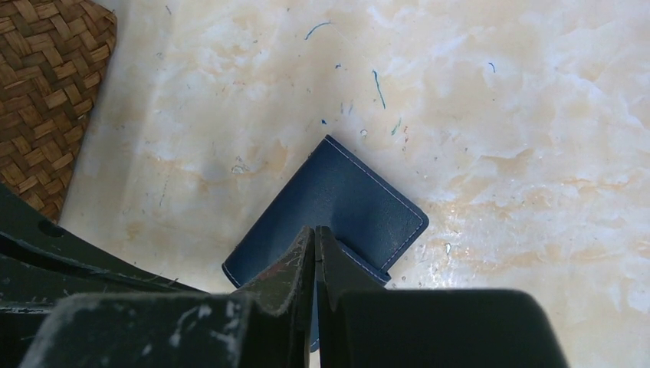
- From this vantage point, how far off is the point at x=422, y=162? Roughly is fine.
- 20cm.
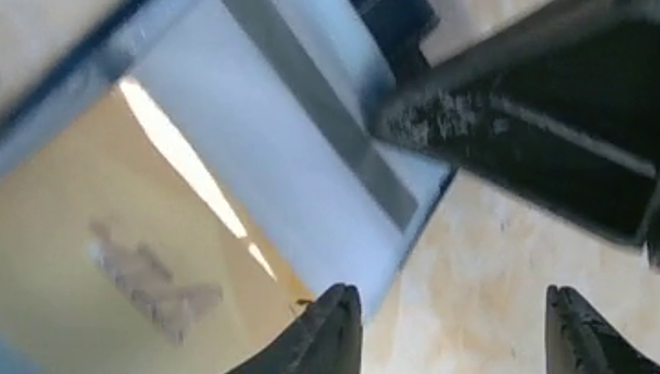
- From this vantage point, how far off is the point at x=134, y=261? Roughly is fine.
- 19cm.
